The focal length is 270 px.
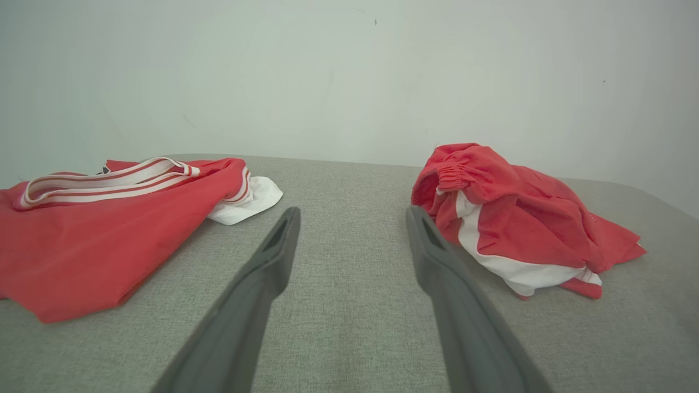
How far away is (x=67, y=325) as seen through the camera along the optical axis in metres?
0.19

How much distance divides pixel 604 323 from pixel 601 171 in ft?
2.32

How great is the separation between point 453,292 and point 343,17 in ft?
2.00

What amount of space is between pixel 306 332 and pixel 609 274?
0.32 metres

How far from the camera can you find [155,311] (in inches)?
7.90

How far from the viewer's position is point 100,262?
205 millimetres

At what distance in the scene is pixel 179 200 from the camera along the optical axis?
0.863 ft

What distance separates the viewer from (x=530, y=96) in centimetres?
61.2

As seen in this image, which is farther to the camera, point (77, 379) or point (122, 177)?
point (122, 177)

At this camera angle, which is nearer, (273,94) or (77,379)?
(77,379)

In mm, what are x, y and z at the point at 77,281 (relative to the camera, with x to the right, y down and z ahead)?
(-209, 56, 191)

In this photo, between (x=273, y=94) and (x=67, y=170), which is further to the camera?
(x=67, y=170)

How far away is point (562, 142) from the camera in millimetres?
668

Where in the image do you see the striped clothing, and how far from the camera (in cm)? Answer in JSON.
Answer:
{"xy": [108, 224], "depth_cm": 24.2}

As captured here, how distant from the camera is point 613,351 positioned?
0.673ft

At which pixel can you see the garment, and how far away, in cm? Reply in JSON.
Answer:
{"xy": [519, 218], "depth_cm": 24.2}

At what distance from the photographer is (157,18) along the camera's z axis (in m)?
0.50

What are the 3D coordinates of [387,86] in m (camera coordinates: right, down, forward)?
(0.080, -0.273, 0.589)

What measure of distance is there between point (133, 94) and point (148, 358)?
63.2cm
